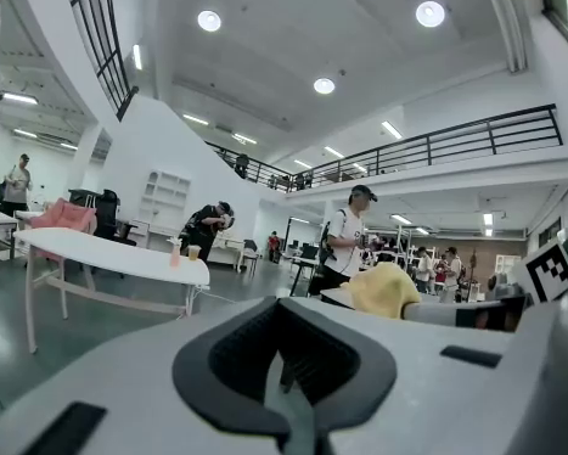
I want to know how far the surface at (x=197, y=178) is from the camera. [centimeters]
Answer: I'd say 392.5 centimeters.
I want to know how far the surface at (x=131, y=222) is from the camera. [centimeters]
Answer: I'd say 297.1 centimeters.
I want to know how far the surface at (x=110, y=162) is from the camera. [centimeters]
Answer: I'd say 278.2 centimeters.
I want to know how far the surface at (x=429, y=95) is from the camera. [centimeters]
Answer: I'd say 326.8 centimeters.
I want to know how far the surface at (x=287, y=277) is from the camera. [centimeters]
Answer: I'd say 494.5 centimeters.
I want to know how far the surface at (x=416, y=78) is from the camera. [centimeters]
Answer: I'd say 321.1 centimeters.
